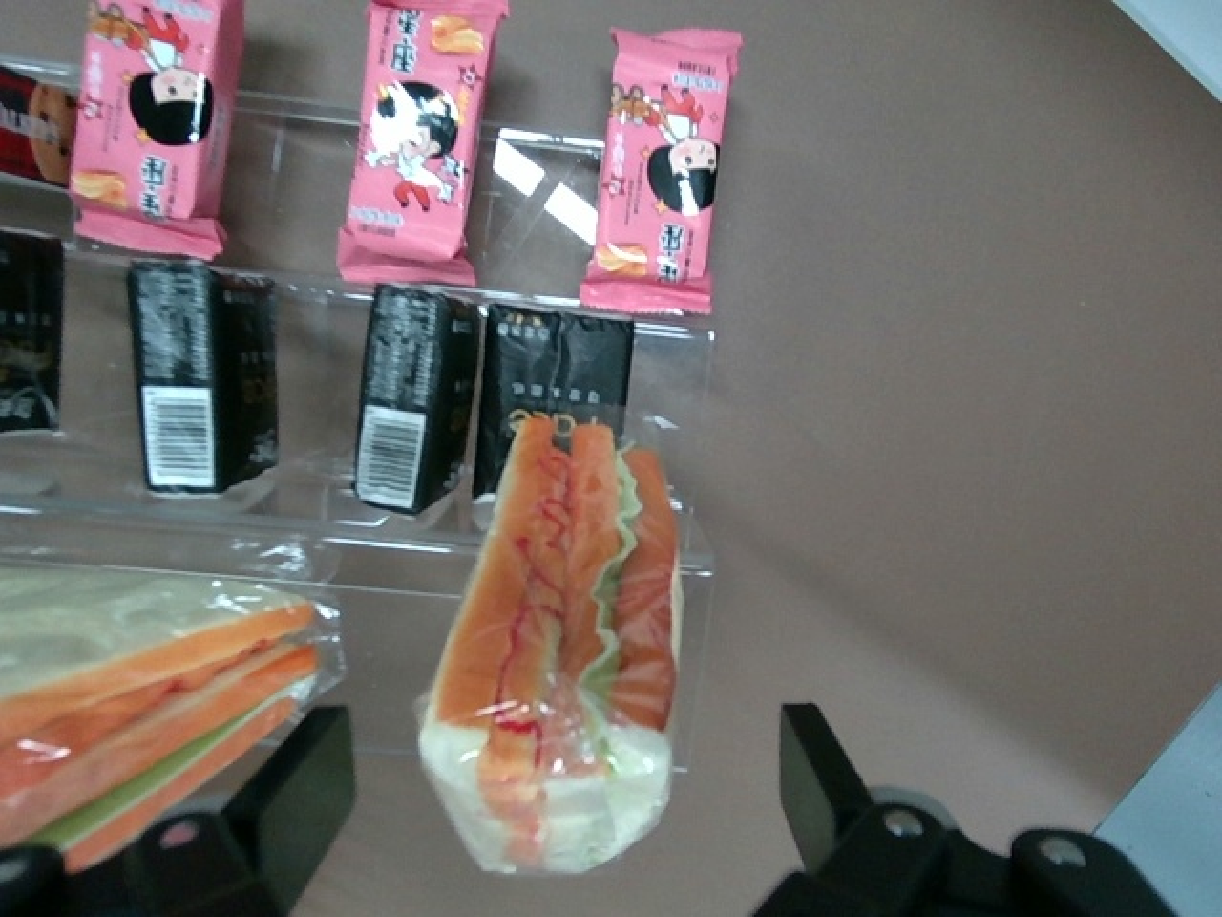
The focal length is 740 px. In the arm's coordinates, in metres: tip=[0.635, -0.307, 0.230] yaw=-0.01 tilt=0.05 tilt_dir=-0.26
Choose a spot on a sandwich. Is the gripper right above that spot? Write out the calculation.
Sandwich: at (566, 642)
Spot straight below the gripper: (573, 712)
Error right in the picture ~ -0.001 m
Error up in the picture ~ 0.015 m
Picture right, in the arm's axes = (cos(yaw), sin(yaw)) = (cos(-0.01), sin(-0.01)) = (1.000, -0.010)
Picture up, in the arm's axes = (-sin(yaw), cos(yaw)) = (0.010, 1.000)
Move = error right * picture right + error up * picture up = -0.001 * (1.000, -0.010) + 0.015 * (0.010, 1.000) = (-0.001, 0.015) m
New position = tip + move = (0.635, -0.307) + (-0.001, 0.015) = (0.634, -0.292) m
Length of the move = sqrt((-0.001)**2 + 0.015**2) = 0.015 m
Lined up (within 0.02 m)? 0.015 < 0.02, so yes
